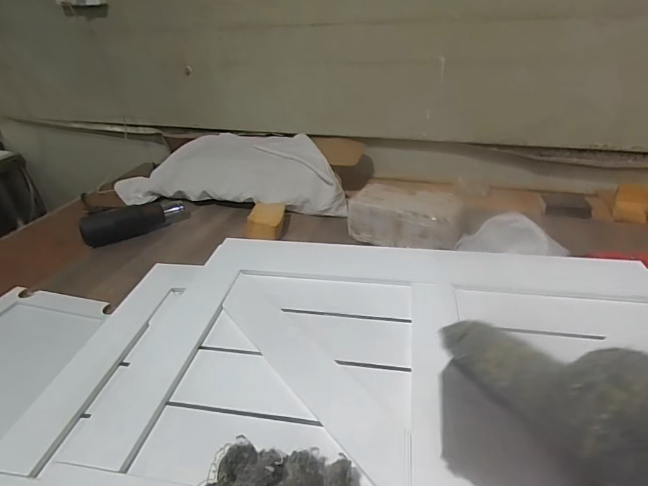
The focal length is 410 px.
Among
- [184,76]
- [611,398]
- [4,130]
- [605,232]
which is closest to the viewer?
[611,398]

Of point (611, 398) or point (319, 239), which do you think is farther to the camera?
point (319, 239)

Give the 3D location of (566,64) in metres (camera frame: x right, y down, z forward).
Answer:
(0.605, -0.447, 1.033)

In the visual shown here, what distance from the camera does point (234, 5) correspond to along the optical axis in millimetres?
1168

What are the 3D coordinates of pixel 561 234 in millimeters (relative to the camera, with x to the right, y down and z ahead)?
(523, -18, 911)

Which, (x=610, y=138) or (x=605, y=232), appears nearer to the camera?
(x=605, y=232)

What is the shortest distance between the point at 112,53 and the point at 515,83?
1.304 meters

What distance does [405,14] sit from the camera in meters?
1.077

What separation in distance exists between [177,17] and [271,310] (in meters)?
1.276

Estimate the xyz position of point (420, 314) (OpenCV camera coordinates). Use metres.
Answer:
(0.075, 0.056, 0.322)

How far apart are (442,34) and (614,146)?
0.531 meters

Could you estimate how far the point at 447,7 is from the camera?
1039 mm

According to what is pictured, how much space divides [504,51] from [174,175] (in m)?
0.939

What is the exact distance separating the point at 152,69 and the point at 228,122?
328 mm

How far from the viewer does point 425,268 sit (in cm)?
37.8

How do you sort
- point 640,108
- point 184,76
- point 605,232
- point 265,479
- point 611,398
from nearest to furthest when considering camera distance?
1. point 611,398
2. point 265,479
3. point 605,232
4. point 640,108
5. point 184,76

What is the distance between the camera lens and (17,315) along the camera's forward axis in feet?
2.594

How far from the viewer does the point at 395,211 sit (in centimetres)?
84.8

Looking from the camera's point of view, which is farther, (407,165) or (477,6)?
(407,165)

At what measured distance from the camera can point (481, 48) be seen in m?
1.067

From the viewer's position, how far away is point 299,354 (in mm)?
292

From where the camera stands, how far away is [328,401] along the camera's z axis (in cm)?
26.0

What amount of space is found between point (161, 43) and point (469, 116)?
101.4 cm
